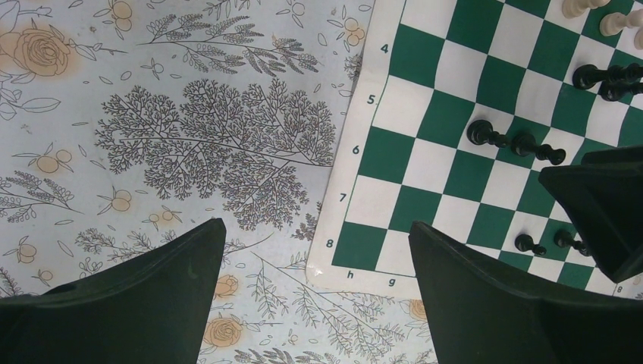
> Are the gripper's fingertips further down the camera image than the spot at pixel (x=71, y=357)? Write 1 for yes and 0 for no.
0
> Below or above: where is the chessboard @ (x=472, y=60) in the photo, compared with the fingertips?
above
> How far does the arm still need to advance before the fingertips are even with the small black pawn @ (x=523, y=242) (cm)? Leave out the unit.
6.2
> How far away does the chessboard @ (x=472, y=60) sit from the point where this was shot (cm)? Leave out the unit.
24.1
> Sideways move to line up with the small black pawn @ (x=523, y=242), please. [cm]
17.7 to the right
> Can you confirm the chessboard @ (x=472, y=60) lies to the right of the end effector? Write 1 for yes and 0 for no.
1
